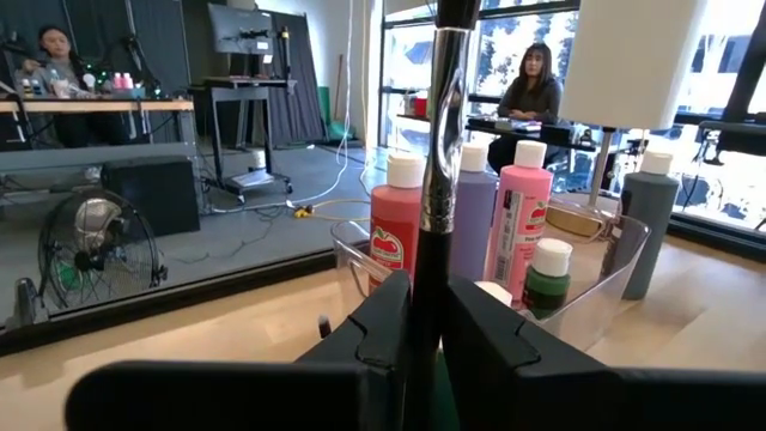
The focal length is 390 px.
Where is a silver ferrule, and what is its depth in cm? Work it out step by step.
Position in the image: (450, 47)
Edge pixels: (437, 233), (453, 27)
Size in the image = √((453 - 437)² + (233 - 27)²) = 207 px
Actual size ≈ 4.3 cm
Distance = focal length × actual size / size in the image = 390 × 4.3 / 207 = 8.1 cm
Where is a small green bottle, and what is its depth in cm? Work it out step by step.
Position in the image: (546, 281)
Edge pixels: (527, 274), (568, 283)
Size in the image = √((568 - 527)² + (283 - 274)²) = 42 px
Actual size ≈ 3.1 cm
Distance = focal length × actual size / size in the image = 390 × 3.1 / 42 = 28.8 cm
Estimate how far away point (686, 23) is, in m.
0.480
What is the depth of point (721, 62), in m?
2.520
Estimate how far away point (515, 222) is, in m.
0.378
